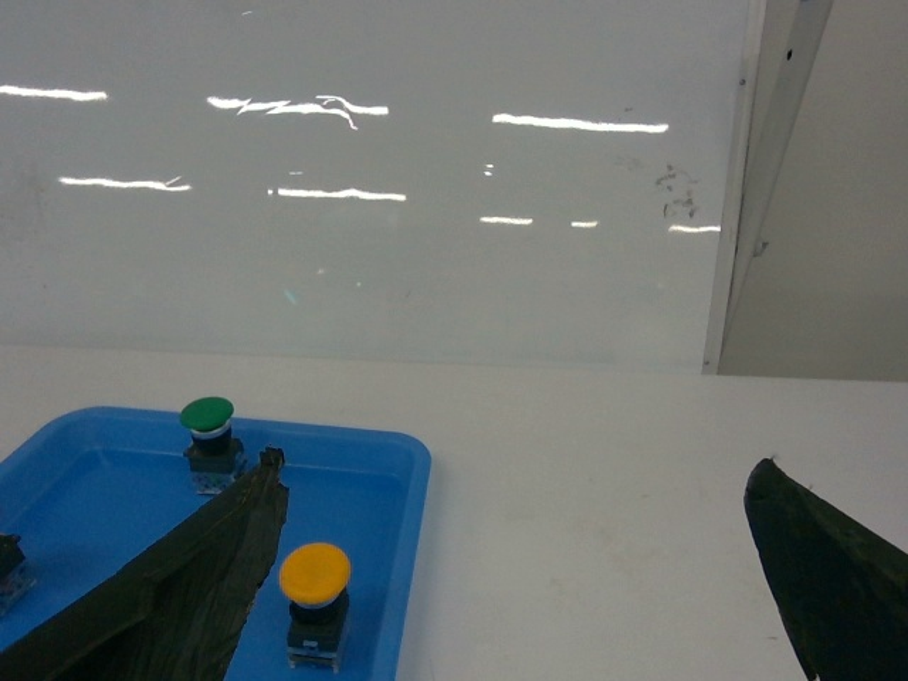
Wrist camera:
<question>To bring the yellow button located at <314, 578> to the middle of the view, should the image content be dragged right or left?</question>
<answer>right</answer>
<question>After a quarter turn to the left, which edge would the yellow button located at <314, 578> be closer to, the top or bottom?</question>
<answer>bottom</answer>
